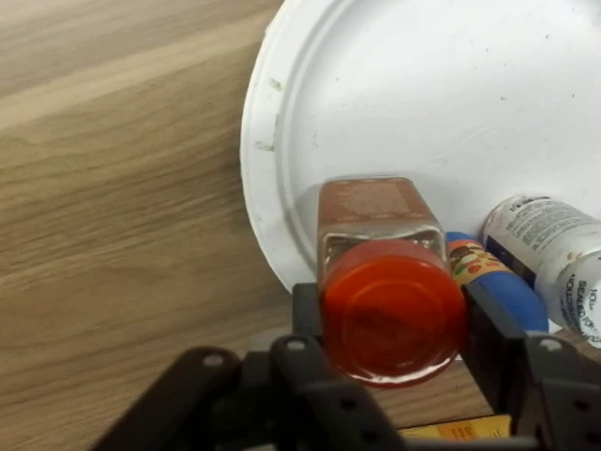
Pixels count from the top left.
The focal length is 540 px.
Distance from camera to the spot at pixel (x=291, y=174): does it exceed 10 centimeters? True or false?
true

Is the spot at pixel (x=398, y=260) nearer than 9 centimeters to the camera or not? True or false?
false

How far away does the spot at pixel (x=174, y=331) sit from the point where this was shot? Report lengths in centimetres.
28.2

how far is the spot at pixel (x=330, y=397) from the spot at pixel (x=241, y=126) in real life
Report lengths in centimetres.
15.7

How far is the spot at pixel (x=15, y=196) from me, looking through this camera? Report lengths in centimetres.
25.0

